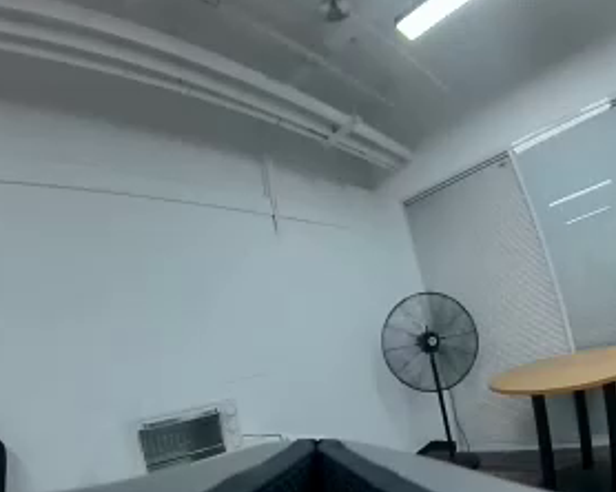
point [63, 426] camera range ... 1.2 metres
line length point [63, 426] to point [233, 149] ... 2.0 metres
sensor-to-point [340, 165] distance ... 3.3 metres
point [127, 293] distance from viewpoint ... 1.6 metres
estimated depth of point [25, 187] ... 1.4 metres
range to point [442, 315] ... 2.5 metres
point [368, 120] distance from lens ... 3.6 metres
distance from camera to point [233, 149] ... 2.4 metres
